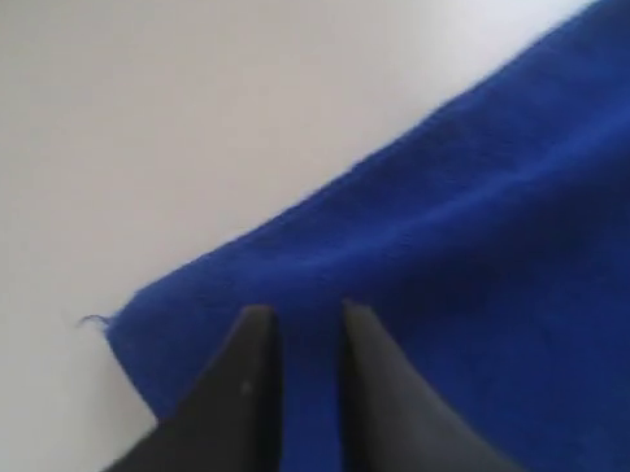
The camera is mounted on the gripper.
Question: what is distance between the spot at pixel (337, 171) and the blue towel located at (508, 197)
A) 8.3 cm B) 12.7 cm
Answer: A

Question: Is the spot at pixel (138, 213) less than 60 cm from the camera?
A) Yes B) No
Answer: A

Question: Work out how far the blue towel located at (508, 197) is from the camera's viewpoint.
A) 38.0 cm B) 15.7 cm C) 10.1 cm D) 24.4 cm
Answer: D

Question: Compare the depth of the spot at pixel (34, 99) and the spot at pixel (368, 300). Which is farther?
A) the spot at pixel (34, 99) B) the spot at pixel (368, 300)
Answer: A

